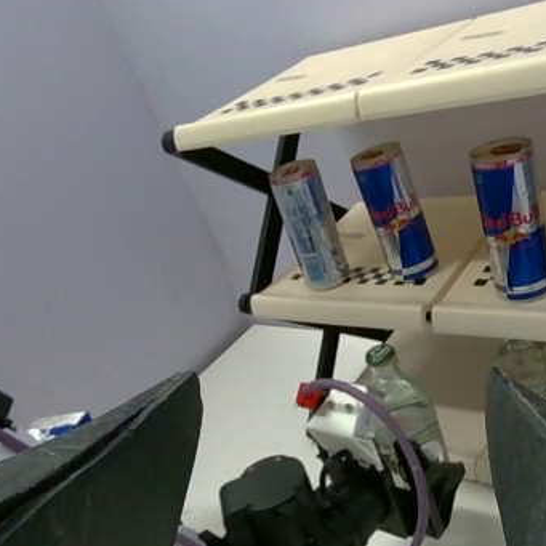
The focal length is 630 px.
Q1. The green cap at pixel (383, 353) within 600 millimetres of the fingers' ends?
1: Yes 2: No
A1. 1

